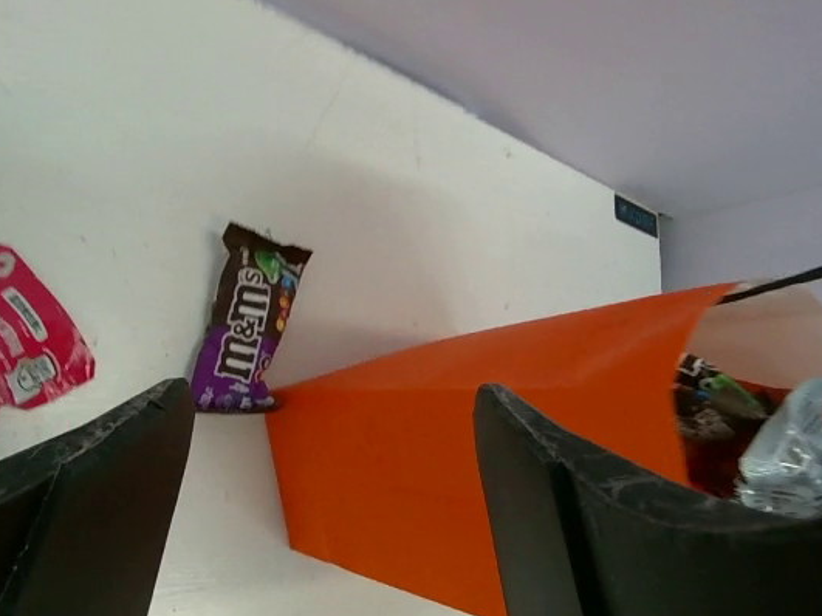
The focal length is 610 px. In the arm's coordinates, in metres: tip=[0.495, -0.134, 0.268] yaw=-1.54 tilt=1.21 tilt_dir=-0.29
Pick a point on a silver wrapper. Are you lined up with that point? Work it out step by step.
Silver wrapper: at (794, 452)
Where the gripper would land if lowered straight down: (62, 427)
Error right in the picture ≈ 0.246 m
Error up in the picture ≈ -0.014 m
Picture right, in the arm's axes = (cos(yaw), sin(yaw)) = (cos(-1.54), sin(-1.54)) = (0.031, -1.000)
Picture up, in the arm's axes = (-sin(yaw), cos(yaw)) = (1.000, 0.031)
Move = error right · picture right + error up · picture up = 0.246 · (0.031, -1.000) + (-0.014) · (1.000, 0.031) = (-0.006, -0.246) m
New position = tip + move = (0.495, -0.134) + (-0.006, -0.246) = (0.489, -0.380) m
Length of the move = √((-0.006)² + (-0.246)²) = 0.246 m
Lined up (within 0.02 m)? 0.246 ≥ 0.02, so no
